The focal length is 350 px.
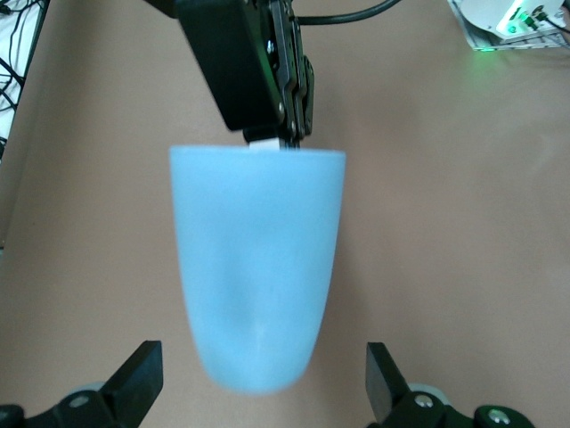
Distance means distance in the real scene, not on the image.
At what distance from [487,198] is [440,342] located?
10.14 inches

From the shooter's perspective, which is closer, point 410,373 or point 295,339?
point 295,339

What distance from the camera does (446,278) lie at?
0.51 metres

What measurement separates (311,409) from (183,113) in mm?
523

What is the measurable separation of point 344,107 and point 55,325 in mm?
578

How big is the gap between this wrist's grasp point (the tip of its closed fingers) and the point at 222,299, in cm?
5.6

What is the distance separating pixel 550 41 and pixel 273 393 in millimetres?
898

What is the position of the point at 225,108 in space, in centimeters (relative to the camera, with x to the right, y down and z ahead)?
(-3.8, -6.7, 21.1)

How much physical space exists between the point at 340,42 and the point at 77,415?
2.561 ft

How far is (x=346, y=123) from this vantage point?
63.0 cm

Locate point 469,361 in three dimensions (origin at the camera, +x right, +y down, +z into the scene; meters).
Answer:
(0.243, 0.192, 0.457)

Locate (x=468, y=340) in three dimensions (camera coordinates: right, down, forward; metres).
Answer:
(0.247, 0.167, 0.469)

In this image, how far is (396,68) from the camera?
69.7 cm

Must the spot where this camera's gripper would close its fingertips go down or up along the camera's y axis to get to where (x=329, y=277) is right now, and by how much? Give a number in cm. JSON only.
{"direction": "up", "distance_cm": 2.2}

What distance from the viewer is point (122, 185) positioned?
0.56 m

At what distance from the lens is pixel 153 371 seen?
0.14m

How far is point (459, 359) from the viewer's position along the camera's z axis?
45.8 centimetres

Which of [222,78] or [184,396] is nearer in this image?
[222,78]

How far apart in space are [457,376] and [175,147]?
0.55 m

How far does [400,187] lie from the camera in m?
0.57

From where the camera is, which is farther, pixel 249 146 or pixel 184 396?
pixel 184 396

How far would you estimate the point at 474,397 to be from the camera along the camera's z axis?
1.440 ft

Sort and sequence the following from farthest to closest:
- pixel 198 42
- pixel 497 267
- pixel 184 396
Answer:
pixel 497 267 → pixel 184 396 → pixel 198 42

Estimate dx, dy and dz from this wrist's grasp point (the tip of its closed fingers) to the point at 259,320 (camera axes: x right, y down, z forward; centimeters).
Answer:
(-0.7, 0.0, 4.5)

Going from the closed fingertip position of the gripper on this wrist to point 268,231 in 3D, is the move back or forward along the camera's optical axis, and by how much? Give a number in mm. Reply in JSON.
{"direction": "forward", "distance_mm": 31}

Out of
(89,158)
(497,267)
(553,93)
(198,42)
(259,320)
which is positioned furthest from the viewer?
(553,93)

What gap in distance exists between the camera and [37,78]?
65.9 cm
